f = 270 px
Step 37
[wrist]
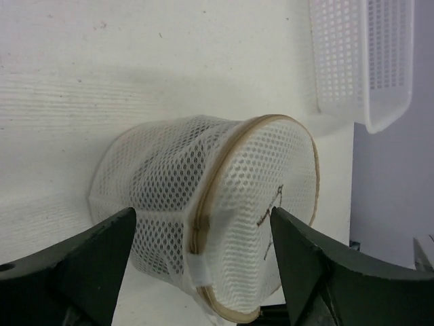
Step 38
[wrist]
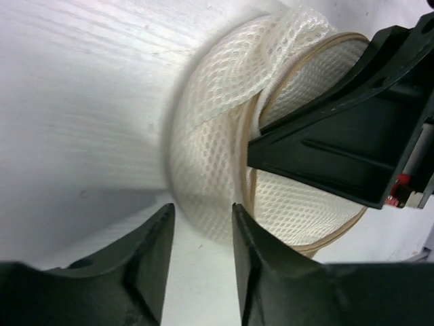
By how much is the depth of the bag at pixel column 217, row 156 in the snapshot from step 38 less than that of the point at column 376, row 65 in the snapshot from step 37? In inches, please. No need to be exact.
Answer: 17 inches
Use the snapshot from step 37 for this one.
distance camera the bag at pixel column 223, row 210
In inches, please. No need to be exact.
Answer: 6 inches
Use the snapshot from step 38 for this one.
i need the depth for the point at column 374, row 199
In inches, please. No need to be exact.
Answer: 6 inches
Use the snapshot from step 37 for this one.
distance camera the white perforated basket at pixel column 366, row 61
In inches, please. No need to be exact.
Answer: 15 inches
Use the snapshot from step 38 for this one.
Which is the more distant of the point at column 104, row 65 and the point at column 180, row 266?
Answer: The point at column 180, row 266
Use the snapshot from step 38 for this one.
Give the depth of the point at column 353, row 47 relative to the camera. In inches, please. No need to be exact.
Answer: 7 inches
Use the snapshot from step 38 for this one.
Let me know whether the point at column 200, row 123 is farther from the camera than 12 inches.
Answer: Nope
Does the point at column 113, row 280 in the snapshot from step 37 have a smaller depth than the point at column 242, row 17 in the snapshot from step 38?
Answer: Yep
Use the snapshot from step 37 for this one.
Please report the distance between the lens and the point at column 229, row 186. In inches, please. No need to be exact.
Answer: 6 inches
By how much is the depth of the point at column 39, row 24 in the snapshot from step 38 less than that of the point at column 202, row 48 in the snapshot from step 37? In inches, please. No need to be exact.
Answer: 9 inches
